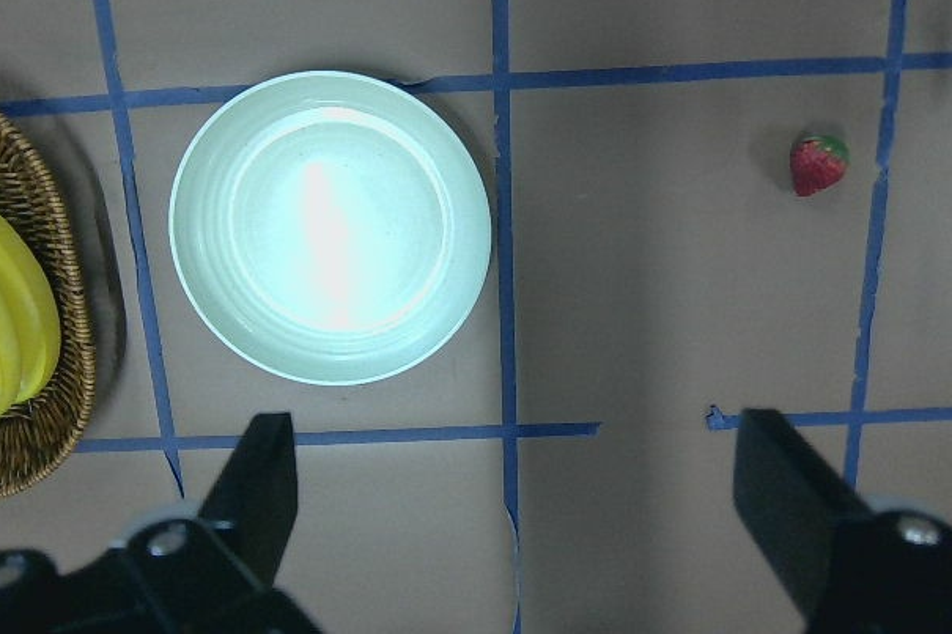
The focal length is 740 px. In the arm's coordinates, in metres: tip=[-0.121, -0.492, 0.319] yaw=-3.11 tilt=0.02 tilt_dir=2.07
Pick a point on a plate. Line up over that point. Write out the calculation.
Plate: pixel (331, 216)
Spot straight below the gripper: (486, 208)
Error right in the image ≈ -0.098 m
Error up in the image ≈ -0.005 m
Image right, in the arm's axes = (cos(yaw), sin(yaw)) = (cos(-3.11), sin(-3.11)) = (-1.000, -0.032)
Image up, in the arm's axes = (-sin(yaw), cos(yaw)) = (0.032, -1.000)
Move = error right × image right + error up × image up = -0.098 × (-1.000, -0.032) + (-0.005) × (0.032, -1.000) = (0.098, 0.008) m
New position = tip + move = (-0.121, -0.492) + (0.098, 0.008) = (-0.023, -0.484) m
Length of the move = √(0.098² + 0.008²) = 0.098 m
Already lined up (within 0.02 m)? 0.098 ≥ 0.02, so no
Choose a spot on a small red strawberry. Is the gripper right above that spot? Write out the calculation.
Small red strawberry: pixel (820, 158)
Spot straight below the gripper: (486, 208)
Error right in the image ≈ 0.198 m
Error up in the image ≈ 0.028 m
Image right, in the arm's axes = (cos(yaw), sin(yaw)) = (cos(-3.11), sin(-3.11)) = (-1.000, -0.032)
Image up, in the arm's axes = (-sin(yaw), cos(yaw)) = (0.032, -1.000)
Move = error right × image right + error up × image up = 0.198 × (-1.000, -0.032) + 0.028 × (0.032, -1.000) = (-0.197, -0.034) m
New position = tip + move = (-0.121, -0.492) + (-0.197, -0.034) = (-0.318, -0.526) m
Length of the move = √((-0.197)² + (-0.034)²) = 0.200 m
Lined up (within 0.02 m)? 0.200 ≥ 0.02, so no
